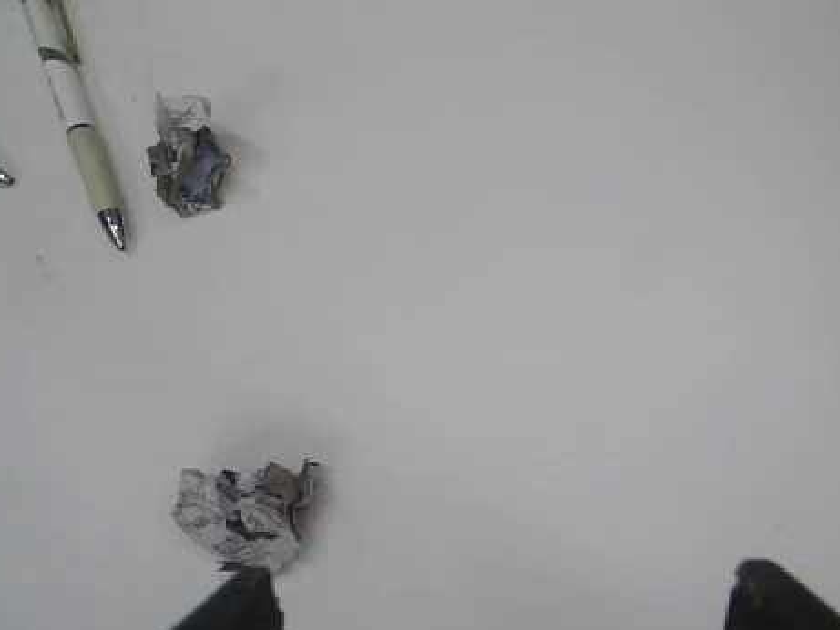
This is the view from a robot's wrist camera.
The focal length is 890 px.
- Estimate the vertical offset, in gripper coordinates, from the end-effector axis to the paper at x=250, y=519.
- Down by 3.7 inches.
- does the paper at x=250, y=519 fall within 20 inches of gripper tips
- Yep.
